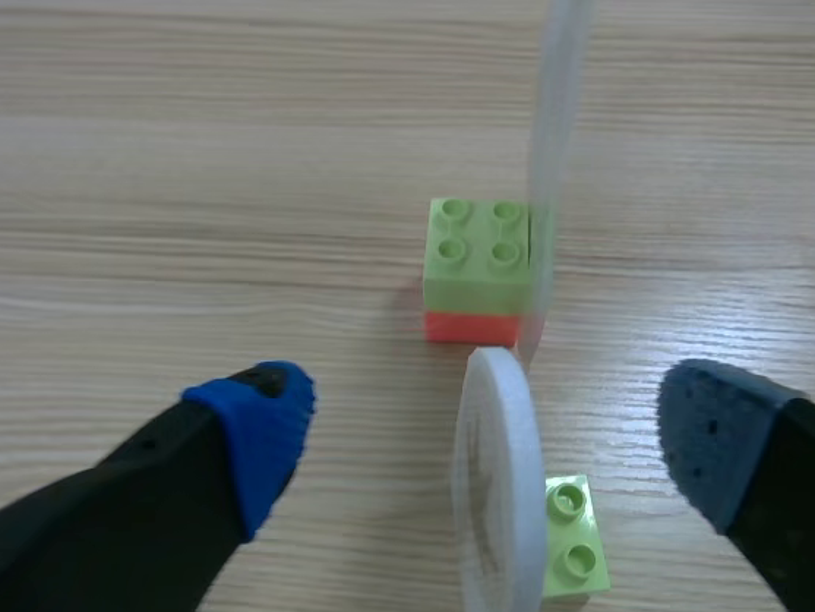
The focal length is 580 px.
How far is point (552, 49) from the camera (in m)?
0.274
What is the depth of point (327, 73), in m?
0.275
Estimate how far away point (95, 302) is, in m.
0.219
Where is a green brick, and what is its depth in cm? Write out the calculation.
Location: (575, 540)
Edges: (567, 475), (577, 595)
Span in pixels = √((577 − 567)² + (595 − 475)²) = 120 px
Real span ≈ 3.1 cm
Depth = focal length × real span / span in pixels = 580 × 3.1 / 120 = 15.0 cm
